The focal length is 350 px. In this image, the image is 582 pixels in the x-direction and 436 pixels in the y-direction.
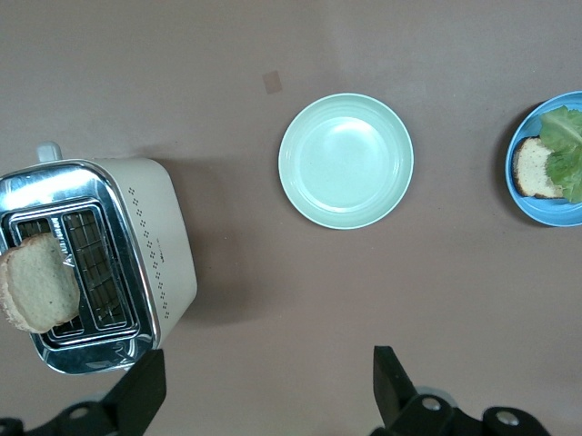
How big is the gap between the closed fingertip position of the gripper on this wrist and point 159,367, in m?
0.049

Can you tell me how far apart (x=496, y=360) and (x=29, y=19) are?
35.78 inches

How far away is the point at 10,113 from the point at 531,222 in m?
0.828

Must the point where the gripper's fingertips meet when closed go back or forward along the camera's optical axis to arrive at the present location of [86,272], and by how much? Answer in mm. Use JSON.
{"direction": "forward", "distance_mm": 237}

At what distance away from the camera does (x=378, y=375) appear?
13.9cm

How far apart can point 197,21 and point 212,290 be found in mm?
411

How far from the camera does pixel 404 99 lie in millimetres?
523

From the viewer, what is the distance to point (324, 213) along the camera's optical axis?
0.544m

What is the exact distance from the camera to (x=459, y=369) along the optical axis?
0.606 metres

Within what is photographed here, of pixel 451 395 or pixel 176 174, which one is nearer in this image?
pixel 176 174

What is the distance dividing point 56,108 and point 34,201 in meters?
0.233

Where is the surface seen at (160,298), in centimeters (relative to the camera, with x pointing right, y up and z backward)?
(-16.0, -9.2, -42.2)

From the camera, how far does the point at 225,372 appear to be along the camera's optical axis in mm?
613

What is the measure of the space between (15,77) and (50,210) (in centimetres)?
29.5

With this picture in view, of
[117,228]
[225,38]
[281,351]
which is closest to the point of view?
[117,228]

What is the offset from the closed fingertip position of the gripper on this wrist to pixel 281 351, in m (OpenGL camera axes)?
(-0.011, -0.162, -0.440)

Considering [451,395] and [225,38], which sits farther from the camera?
[451,395]

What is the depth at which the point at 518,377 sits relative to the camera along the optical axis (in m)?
0.608

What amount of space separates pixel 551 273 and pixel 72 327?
0.701 m

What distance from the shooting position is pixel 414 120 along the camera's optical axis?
52.9 centimetres

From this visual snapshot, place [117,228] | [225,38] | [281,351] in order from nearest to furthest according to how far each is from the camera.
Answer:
[117,228] → [225,38] → [281,351]

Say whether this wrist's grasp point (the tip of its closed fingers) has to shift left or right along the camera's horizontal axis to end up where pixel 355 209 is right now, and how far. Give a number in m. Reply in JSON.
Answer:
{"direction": "right", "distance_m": 0.105}

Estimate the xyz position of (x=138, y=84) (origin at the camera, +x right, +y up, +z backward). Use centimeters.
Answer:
(-23.2, 20.5, -52.3)

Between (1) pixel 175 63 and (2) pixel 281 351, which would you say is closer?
(1) pixel 175 63

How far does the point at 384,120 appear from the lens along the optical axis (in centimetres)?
51.5

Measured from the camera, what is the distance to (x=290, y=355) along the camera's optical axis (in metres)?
0.606

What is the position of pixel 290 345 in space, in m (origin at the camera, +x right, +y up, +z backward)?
(-0.006, -0.212, -0.602)
